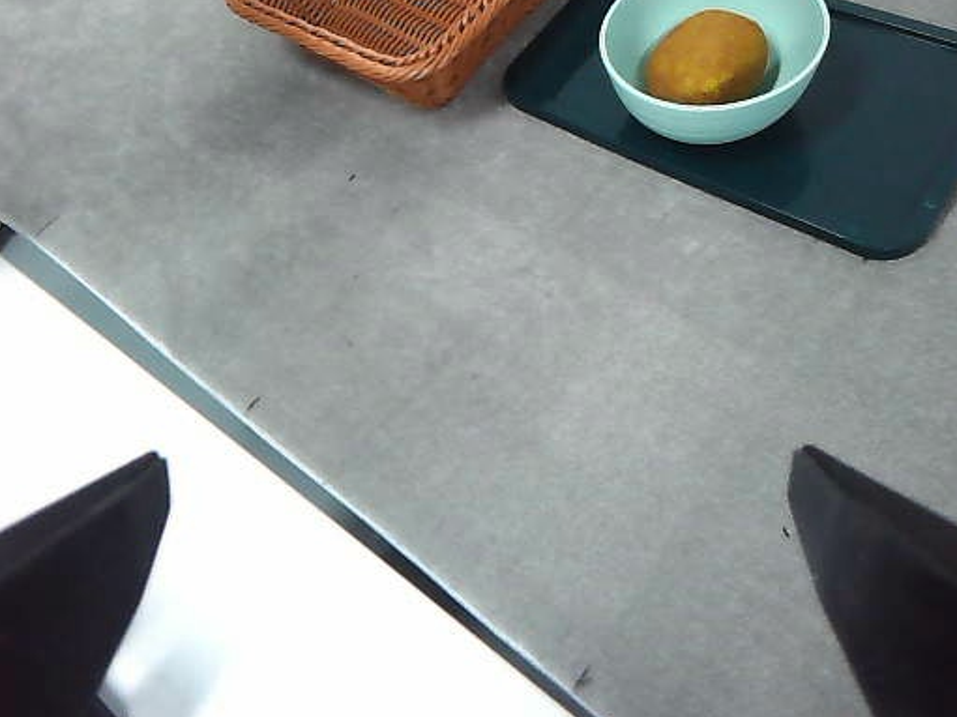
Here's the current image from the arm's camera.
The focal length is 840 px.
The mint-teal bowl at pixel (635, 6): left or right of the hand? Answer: That's right.
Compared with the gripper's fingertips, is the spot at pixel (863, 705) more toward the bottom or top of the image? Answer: The spot at pixel (863, 705) is closer to the bottom edge than the gripper's fingertips.
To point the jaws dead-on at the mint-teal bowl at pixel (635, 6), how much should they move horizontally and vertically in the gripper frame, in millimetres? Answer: It's 91 millimetres right and 38 millimetres up.
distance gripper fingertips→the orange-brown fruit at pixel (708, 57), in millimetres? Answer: Roughly 385 millimetres.
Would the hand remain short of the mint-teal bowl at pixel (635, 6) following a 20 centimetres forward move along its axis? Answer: yep
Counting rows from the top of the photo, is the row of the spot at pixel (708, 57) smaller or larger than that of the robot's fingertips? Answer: The row number is smaller for the spot at pixel (708, 57).
